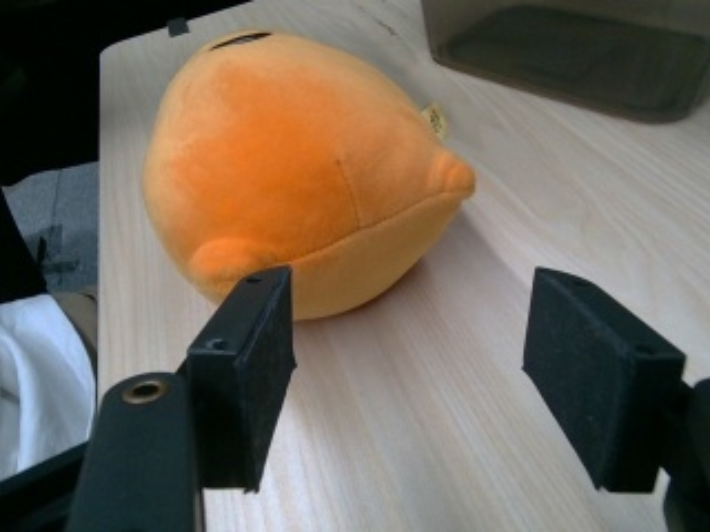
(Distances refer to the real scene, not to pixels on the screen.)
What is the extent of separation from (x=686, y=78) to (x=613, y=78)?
39mm

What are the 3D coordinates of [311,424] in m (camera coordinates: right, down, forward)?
(-0.017, 0.063, 0.192)

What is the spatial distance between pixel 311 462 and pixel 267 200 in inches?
3.89

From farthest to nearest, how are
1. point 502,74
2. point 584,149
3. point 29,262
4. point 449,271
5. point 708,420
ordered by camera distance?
point 29,262, point 502,74, point 584,149, point 449,271, point 708,420

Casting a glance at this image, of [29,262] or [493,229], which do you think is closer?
[493,229]

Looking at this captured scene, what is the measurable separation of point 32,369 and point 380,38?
0.370 m

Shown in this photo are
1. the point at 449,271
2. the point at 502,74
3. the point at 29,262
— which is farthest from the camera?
the point at 29,262

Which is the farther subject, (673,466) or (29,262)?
(29,262)

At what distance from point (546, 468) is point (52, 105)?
4.267ft

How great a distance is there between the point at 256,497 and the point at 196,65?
16.9 cm

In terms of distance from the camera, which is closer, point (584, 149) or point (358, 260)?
point (358, 260)

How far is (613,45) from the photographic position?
275 mm

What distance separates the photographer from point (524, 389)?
0.611 feet

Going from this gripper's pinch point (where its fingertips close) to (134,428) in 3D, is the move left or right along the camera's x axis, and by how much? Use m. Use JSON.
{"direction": "left", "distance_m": 0.038}

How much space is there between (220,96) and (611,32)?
0.232 metres

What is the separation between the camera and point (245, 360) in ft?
0.232

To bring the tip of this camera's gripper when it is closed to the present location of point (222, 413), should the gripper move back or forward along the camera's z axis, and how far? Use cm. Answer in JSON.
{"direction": "back", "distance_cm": 4.1}

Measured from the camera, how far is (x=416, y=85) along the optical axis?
14.15 inches

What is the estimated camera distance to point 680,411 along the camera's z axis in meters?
0.069

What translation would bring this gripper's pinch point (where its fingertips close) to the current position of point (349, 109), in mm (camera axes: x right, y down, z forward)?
(-13, -63, 61)

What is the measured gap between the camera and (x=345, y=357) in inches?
8.27

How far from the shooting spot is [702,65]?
25.0 centimetres

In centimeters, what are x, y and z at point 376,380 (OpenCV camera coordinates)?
(0.9, 4.7, 20.0)

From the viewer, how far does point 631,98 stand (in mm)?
280

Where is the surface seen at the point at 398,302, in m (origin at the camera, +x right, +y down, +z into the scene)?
(0.020, 0.017, 0.226)

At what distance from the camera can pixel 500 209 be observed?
25.6 cm

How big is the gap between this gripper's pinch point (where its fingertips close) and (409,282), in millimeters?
122
